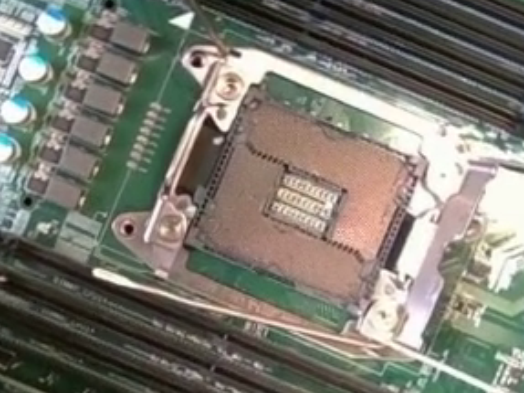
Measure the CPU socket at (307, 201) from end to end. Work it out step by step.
Actual size ≈ 5.9 cm
Endpoints: (217, 163), (394, 238)
Size in pixels = √((394 − 217)² + (238 − 163)²) = 192 px
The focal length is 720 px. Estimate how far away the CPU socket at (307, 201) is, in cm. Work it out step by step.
Depth = focal length × actual size / size in pixels = 720 × 5.9 / 192 = 22.1 cm
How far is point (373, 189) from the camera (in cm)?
22.0
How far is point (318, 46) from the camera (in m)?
0.217
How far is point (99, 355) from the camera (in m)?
0.221
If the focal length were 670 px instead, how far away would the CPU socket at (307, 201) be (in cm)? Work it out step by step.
Depth = focal length × actual size / size in pixels = 670 × 5.9 / 192 = 20.6 cm
